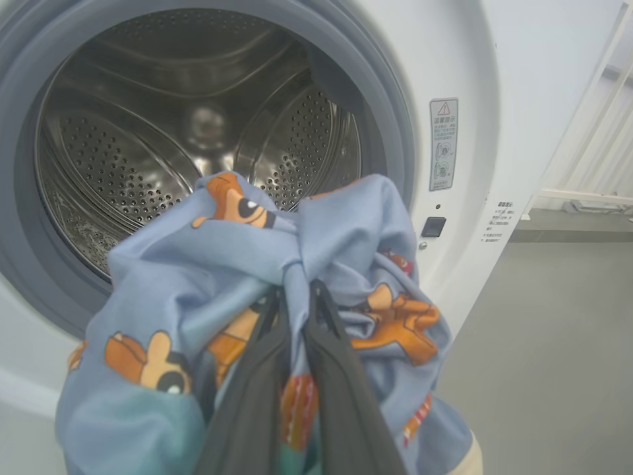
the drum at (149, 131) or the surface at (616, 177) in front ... drum at (149, 131)
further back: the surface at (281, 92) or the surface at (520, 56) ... surface at (281, 92)
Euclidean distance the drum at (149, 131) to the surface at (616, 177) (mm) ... 1777
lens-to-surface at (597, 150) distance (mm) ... 1261
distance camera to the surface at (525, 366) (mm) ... 785
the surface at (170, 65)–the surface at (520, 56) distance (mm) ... 397
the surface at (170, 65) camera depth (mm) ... 412
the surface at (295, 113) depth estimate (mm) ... 505
